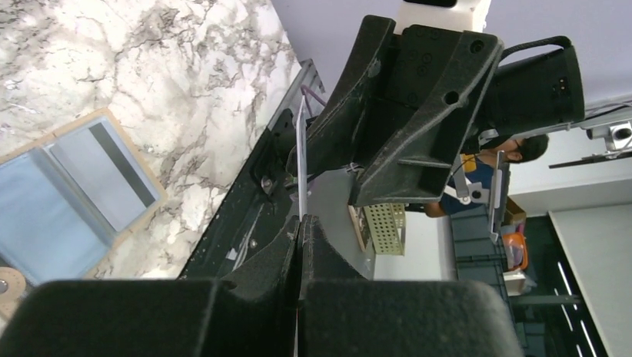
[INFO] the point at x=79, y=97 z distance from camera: 29 cm
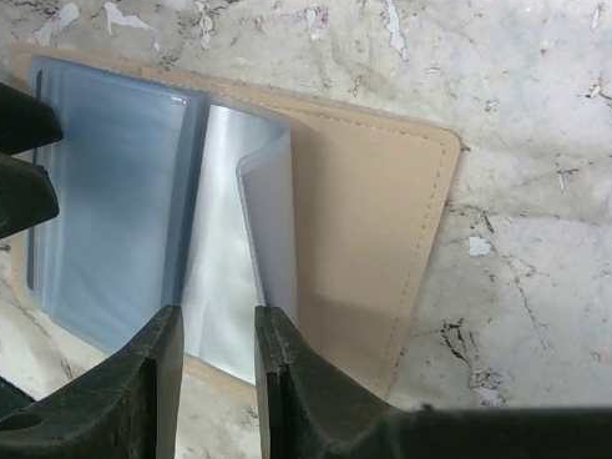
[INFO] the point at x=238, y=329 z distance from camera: 18 cm
